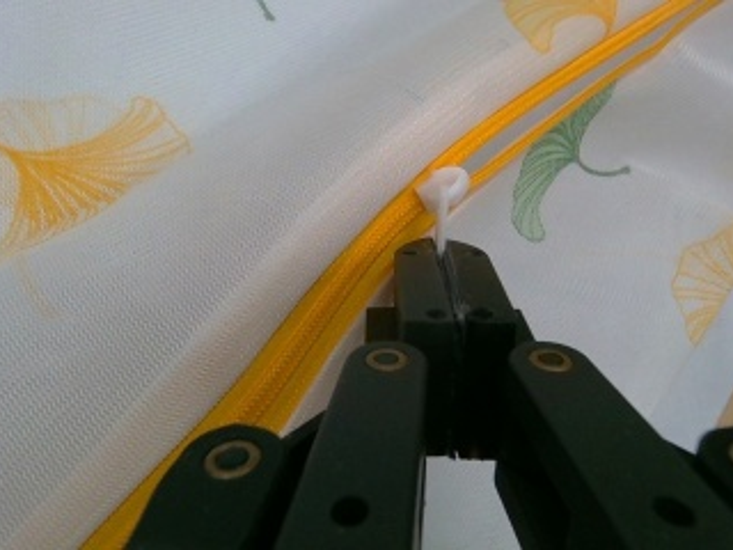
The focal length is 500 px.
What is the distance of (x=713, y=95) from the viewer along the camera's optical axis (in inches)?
7.93

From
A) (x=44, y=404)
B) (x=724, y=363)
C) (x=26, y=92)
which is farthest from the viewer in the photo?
(x=724, y=363)

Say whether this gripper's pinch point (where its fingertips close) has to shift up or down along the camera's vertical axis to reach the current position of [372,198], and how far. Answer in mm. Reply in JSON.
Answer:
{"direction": "up", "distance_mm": 25}

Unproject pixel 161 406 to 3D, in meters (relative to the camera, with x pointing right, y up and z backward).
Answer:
(-0.038, -0.025, -0.094)

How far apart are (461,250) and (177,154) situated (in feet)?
0.215

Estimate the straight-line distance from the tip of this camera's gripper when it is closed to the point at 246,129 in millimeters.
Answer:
58

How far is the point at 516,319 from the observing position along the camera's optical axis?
0.081 m

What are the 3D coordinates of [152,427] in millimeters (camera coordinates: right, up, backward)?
(-40, -28, -93)

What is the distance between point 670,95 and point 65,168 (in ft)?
0.687

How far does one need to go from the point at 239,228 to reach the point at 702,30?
0.704ft

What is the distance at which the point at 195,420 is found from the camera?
9.7 centimetres

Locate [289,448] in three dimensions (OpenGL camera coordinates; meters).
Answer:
(-0.010, -0.022, -0.064)

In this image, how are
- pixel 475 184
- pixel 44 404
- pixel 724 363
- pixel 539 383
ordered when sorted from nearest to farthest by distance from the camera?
pixel 539 383
pixel 44 404
pixel 475 184
pixel 724 363

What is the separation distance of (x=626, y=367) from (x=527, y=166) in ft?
0.253

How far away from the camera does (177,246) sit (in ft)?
0.324

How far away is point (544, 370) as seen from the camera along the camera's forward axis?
6.9 centimetres

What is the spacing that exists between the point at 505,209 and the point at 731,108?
13.2 cm

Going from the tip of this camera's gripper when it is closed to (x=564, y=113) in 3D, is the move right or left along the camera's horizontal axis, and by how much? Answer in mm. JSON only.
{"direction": "right", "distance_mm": 54}

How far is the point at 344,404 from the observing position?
0.064m

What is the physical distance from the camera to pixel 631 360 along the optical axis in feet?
0.552

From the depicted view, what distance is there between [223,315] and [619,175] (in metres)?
0.153

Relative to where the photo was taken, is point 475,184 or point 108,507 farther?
point 475,184

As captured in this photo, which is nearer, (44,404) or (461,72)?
(44,404)

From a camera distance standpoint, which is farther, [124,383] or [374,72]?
[374,72]

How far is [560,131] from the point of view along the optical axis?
168mm

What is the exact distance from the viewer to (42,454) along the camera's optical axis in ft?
0.284

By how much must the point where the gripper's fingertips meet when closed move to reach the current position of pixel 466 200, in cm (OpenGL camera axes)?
(1.6, 2.9, -3.9)
